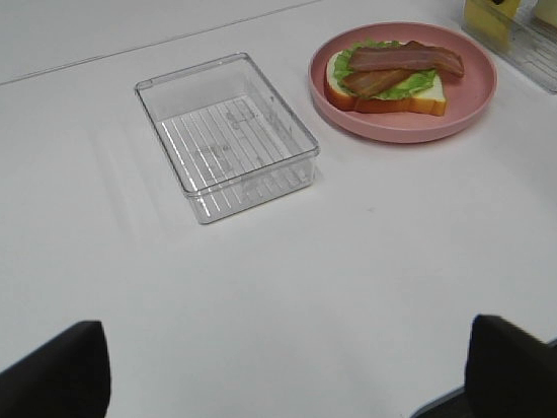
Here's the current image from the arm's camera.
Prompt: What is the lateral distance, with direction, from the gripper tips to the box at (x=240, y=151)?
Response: About 1.7 in left, I think.

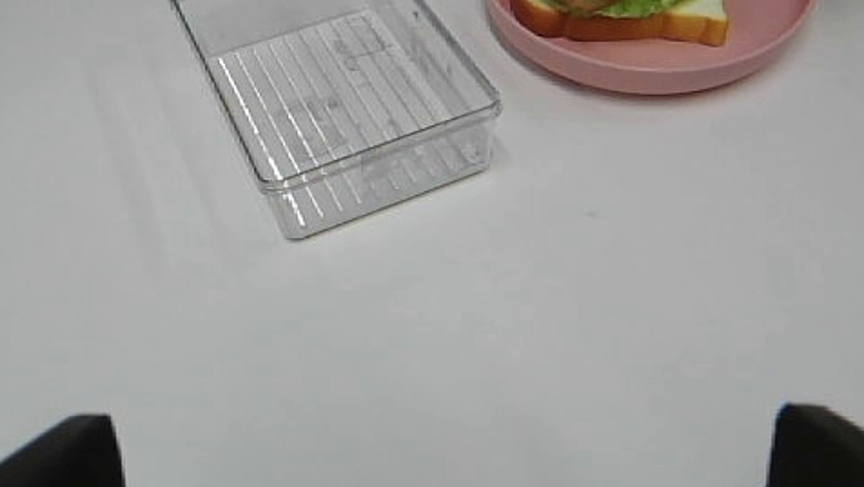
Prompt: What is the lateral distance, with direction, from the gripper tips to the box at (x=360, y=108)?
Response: About 1.7 in left, I think.

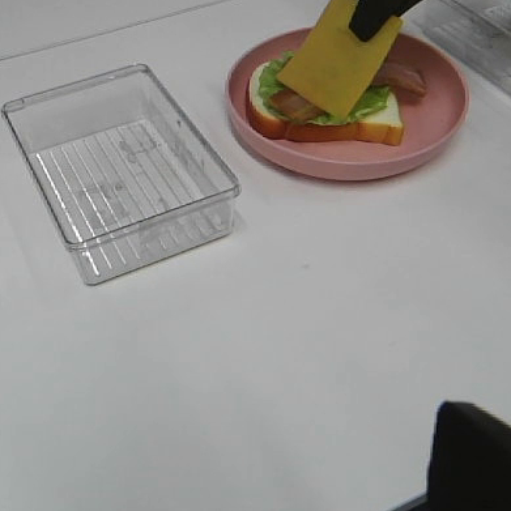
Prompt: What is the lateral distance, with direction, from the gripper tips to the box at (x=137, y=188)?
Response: About 1.7 in left, I think.

